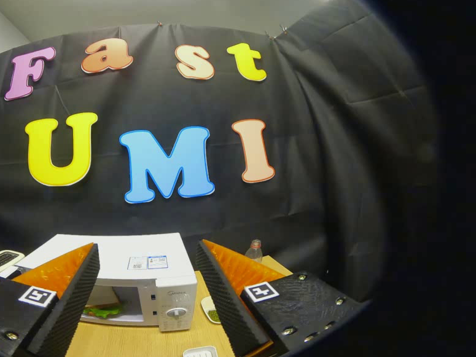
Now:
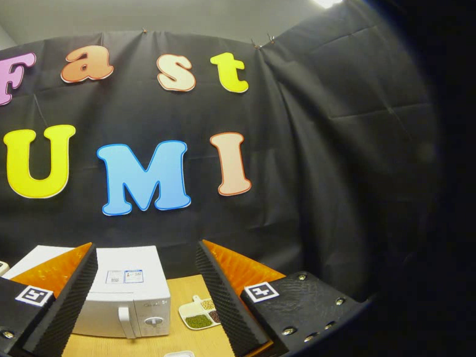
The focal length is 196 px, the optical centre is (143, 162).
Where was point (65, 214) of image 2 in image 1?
[86, 202]
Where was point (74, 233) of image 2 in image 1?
[94, 222]
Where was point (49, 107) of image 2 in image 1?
[70, 96]
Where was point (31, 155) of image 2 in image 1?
[52, 143]
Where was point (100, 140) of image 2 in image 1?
[122, 127]
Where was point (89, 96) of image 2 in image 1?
[110, 85]
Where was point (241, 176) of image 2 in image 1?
[264, 163]
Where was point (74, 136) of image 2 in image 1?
[96, 123]
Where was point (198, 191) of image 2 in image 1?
[221, 178]
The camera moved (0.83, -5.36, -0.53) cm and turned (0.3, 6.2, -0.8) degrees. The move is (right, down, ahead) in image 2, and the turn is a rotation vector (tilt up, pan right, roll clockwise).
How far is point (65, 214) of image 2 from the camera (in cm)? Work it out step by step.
Same point in image 1: (86, 202)
Lens distortion: too large to triangulate
Depth by eye: about 67.1 cm
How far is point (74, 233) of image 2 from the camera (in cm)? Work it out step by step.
Same point in image 1: (94, 222)
Lens distortion: too large to triangulate
Depth by eye: about 66.9 cm
